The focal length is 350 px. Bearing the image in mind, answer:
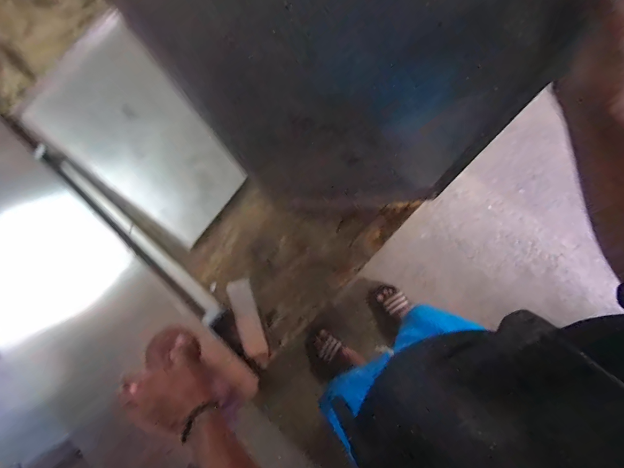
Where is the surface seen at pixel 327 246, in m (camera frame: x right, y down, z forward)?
(0.031, 0.024, 0.686)

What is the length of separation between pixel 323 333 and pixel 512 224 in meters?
0.928

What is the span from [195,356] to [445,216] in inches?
48.59

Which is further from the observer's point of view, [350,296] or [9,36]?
[350,296]

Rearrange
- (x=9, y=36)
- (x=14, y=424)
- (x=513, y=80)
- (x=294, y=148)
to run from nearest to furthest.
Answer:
(x=513, y=80) → (x=294, y=148) → (x=9, y=36) → (x=14, y=424)

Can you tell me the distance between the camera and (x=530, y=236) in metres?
1.493

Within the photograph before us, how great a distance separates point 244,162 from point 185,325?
317 millimetres

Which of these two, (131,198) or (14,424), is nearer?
(131,198)

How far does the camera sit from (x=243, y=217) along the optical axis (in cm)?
69.5

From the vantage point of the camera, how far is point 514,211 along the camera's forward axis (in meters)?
1.583

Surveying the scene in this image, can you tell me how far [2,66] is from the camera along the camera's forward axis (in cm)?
79.6

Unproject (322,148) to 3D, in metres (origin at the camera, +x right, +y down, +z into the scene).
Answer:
(0.021, -0.164, 0.676)

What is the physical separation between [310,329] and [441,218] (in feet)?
2.380

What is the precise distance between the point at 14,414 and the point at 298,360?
3.259 ft

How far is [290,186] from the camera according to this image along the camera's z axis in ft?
2.244

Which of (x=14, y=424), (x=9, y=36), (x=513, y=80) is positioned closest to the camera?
(x=513, y=80)

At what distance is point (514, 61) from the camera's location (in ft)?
1.617

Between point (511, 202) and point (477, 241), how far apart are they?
0.864 ft

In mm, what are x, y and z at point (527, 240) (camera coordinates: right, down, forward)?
(915, 28, 1494)

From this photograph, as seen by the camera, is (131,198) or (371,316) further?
(371,316)

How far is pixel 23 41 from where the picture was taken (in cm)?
80.1

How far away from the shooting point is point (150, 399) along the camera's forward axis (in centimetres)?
49.9

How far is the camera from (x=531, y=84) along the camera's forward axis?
50.2 cm
